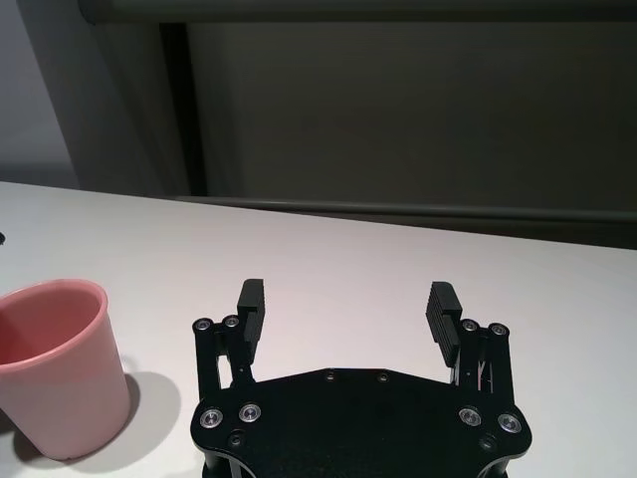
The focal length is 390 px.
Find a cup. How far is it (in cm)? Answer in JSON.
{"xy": [55, 369], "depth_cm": 18.5}
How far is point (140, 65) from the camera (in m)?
0.768
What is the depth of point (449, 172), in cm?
90.1
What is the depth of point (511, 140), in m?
0.846
